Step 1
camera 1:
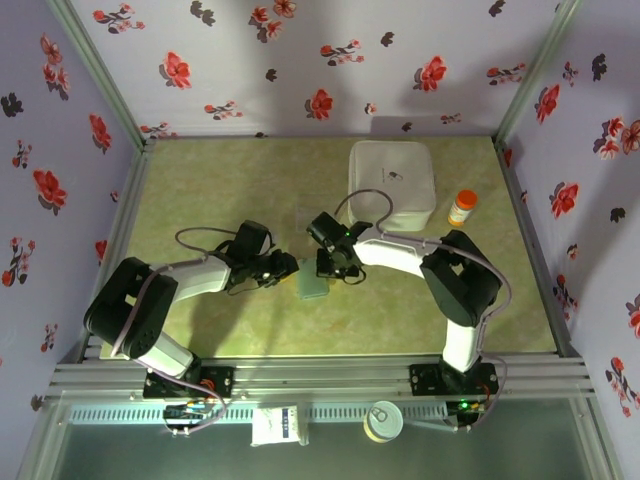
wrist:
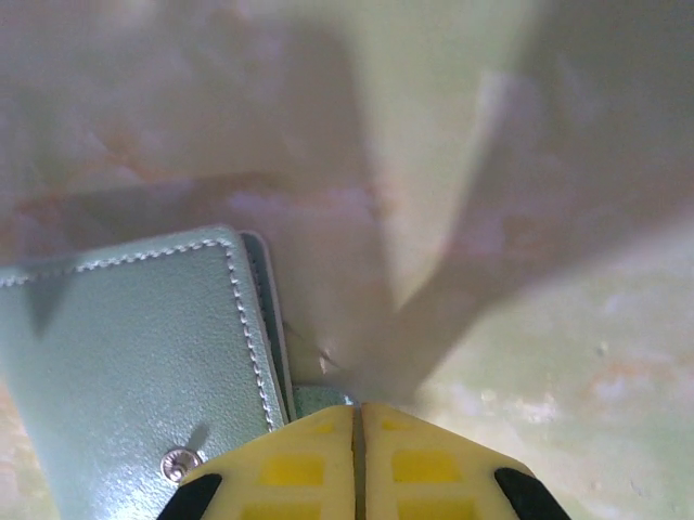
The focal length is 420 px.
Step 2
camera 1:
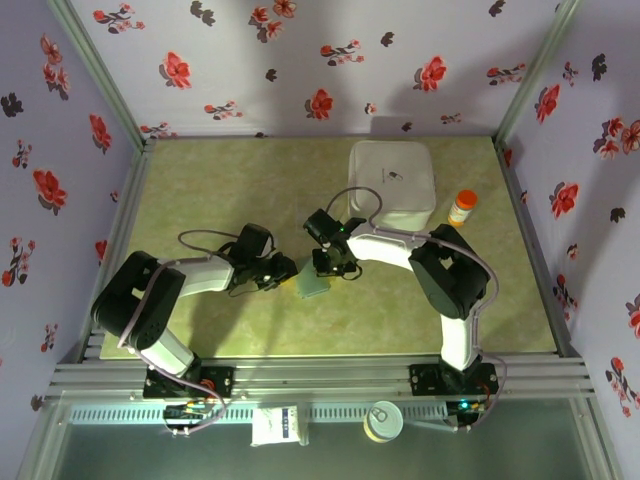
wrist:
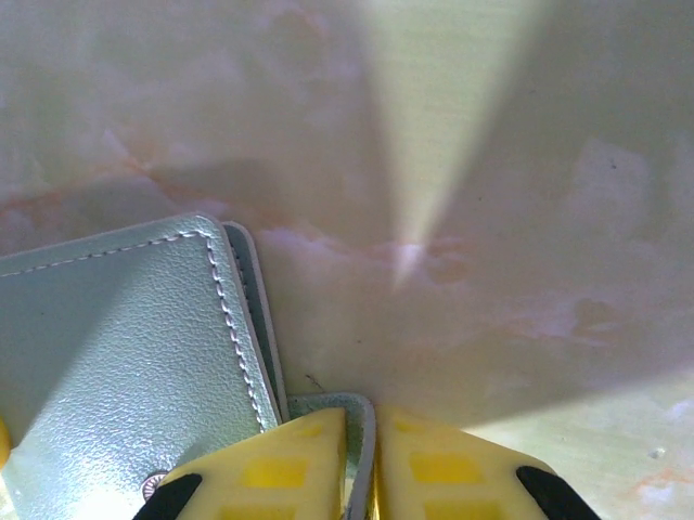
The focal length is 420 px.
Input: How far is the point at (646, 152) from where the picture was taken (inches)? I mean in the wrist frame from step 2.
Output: 2.8 in
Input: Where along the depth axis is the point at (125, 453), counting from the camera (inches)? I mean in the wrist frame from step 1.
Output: 4.1 in
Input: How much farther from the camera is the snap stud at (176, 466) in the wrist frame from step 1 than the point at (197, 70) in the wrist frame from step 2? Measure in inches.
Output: 0.9 in
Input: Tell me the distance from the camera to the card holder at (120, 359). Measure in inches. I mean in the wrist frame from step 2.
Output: 3.7 in
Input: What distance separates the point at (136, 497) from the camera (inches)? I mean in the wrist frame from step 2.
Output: 4.1 in
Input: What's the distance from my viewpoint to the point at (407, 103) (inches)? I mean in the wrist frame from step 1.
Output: 3.5 in
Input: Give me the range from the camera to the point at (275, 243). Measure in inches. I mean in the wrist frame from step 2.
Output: 3.4 in
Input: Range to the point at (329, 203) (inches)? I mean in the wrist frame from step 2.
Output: 3.3 in
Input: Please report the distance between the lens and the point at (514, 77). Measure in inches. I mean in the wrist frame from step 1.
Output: 3.3 in
